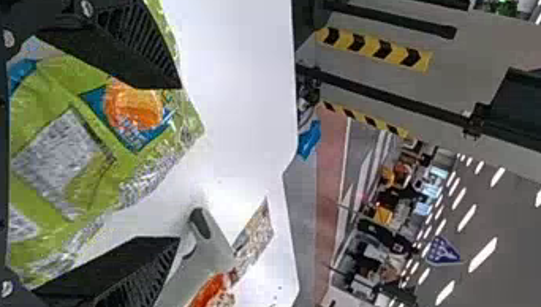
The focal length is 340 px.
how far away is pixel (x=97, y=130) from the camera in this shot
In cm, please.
28.2 cm
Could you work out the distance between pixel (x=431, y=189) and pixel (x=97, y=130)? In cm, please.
1266.6 cm
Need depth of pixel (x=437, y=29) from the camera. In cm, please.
195.4 cm
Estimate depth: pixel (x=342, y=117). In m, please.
3.916 m
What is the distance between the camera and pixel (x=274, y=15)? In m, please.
0.494 m
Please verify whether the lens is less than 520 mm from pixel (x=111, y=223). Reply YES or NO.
YES
